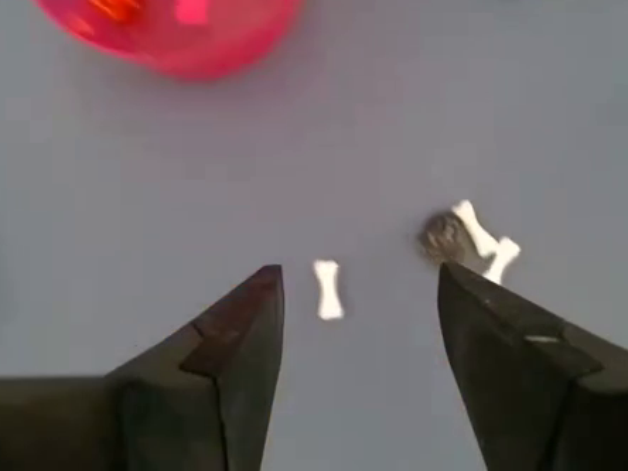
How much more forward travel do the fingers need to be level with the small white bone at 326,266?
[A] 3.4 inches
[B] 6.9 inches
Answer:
A
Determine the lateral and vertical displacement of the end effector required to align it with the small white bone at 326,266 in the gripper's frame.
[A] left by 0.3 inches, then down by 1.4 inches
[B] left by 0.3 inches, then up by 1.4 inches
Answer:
A
